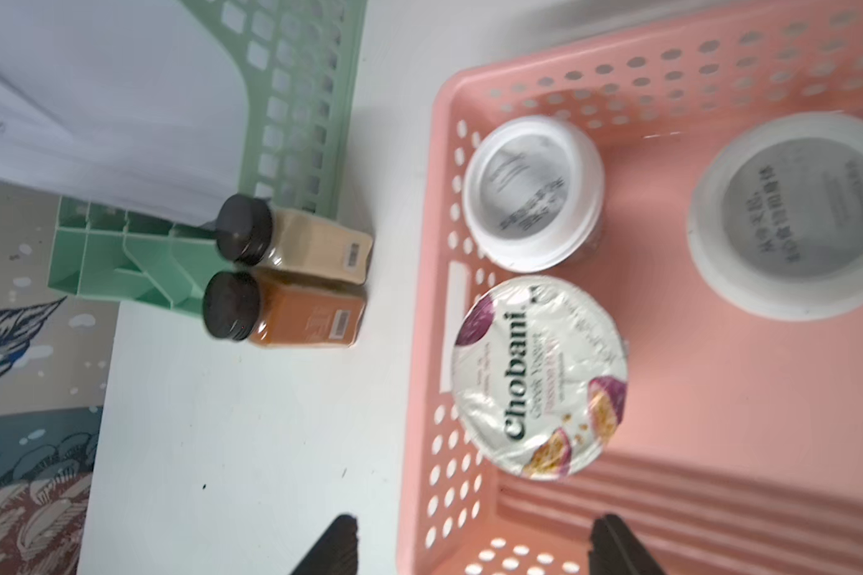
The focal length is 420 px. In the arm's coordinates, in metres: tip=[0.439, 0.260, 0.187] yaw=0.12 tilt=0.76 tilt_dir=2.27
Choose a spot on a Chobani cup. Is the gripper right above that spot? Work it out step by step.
Chobani cup: at (539, 348)
Where the gripper would land: (587, 451)
Gap right in the image ~ -0.023 m
Gap up in the image ~ 0.044 m
Image right, in the arm's axes = (cos(yaw), sin(yaw)) = (cos(0.12), sin(0.12)) = (0.993, 0.120)
Image up, in the arm's axes = (-sin(yaw), cos(yaw)) = (-0.120, 0.993)
Move = gap right * image right + gap up * image up = -0.023 * (0.993, 0.120) + 0.044 * (-0.120, 0.993) = (-0.028, 0.041) m
New position = tip + move = (0.439, 0.260) + (-0.028, 0.041) = (0.411, 0.301) m
Length of the move = sqrt((-0.028)**2 + 0.041**2) = 0.050 m
Lined up (within 0.02 m)? 0.050 >= 0.02, so no
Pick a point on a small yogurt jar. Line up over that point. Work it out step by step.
Small yogurt jar: at (535, 168)
Where the gripper would land: (587, 451)
Gap right in the image ~ -0.016 m
Gap up in the image ~ 0.124 m
Image right, in the arm's axes = (cos(yaw), sin(yaw)) = (cos(0.12), sin(0.12)) = (0.993, 0.120)
Image up, in the arm's axes = (-sin(yaw), cos(yaw)) = (-0.120, 0.993)
Move = gap right * image right + gap up * image up = -0.016 * (0.993, 0.120) + 0.124 * (-0.120, 0.993) = (-0.031, 0.121) m
New position = tip + move = (0.439, 0.260) + (-0.031, 0.121) = (0.408, 0.381) m
Length of the move = sqrt((-0.031)**2 + 0.121**2) = 0.125 m
Lined up before the move (within 0.02 m)? 0.125 >= 0.02, so no
